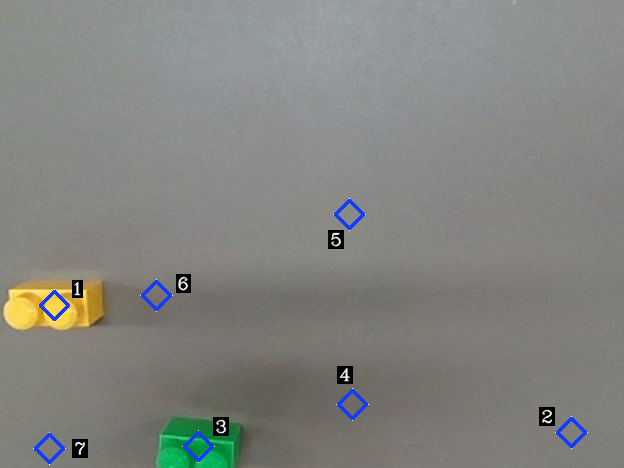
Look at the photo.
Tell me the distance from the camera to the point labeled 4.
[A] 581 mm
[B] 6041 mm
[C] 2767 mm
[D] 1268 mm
[A]
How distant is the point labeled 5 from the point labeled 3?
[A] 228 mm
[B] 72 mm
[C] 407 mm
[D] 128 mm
[A]
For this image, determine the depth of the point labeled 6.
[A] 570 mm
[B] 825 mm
[A]
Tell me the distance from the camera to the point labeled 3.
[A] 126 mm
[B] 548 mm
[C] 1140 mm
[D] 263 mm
[B]
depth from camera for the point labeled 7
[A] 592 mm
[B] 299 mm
[A]
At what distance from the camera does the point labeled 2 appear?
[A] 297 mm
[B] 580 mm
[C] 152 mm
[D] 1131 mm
[B]
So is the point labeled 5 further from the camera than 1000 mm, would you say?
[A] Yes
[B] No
[B]
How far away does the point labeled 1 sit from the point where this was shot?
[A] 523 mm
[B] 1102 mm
[A]
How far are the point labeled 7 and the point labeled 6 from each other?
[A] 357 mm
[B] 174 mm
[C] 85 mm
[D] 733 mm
[B]
